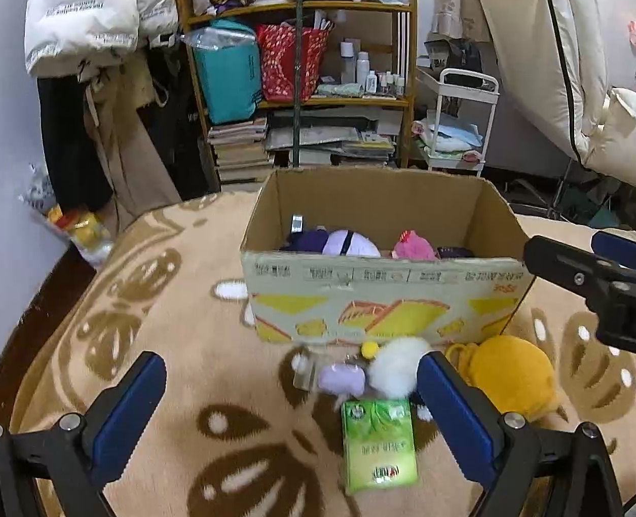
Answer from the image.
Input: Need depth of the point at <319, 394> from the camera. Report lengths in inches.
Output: Approximately 9.9 inches
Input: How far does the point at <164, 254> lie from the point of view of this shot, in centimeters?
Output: Approximately 39.4 centimeters
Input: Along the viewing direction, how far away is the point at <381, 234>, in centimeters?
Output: Approximately 36.4 centimeters
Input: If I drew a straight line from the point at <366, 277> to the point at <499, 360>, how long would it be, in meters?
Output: Approximately 0.150 meters
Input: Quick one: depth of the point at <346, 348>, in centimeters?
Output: Approximately 28.3 centimeters
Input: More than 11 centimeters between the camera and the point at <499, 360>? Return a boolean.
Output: True
